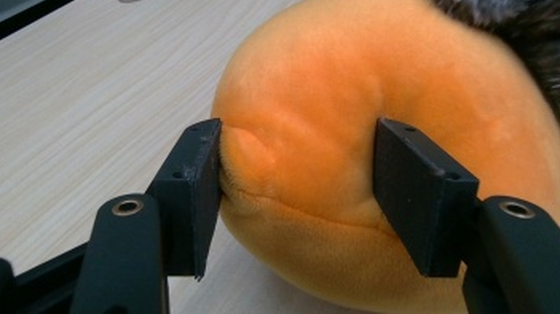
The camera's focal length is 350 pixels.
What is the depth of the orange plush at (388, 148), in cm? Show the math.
True size ≈ 9.0 cm
Edge pixels: (252, 251), (513, 54)
Apparent size = √((513 − 252)² + (251 − 54)²) = 327 px
Distance = focal length × true size ÷ apparent size = 350 × 9.0 ÷ 327 = 9.6 cm
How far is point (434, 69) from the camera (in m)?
0.089
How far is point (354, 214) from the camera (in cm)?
9.4
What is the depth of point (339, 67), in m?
0.094
